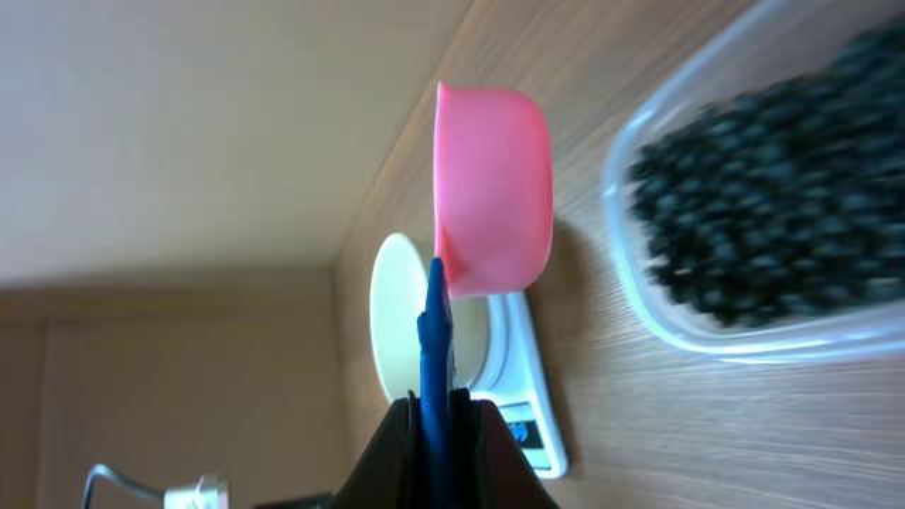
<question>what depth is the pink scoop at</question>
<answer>The distance from the camera to the pink scoop is 5.2 inches.</answer>
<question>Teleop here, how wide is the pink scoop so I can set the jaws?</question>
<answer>The estimated width of the pink scoop is 1.3 inches.</answer>
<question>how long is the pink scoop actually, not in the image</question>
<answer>Measured end to end, the pink scoop is approximately 2.4 inches.</answer>
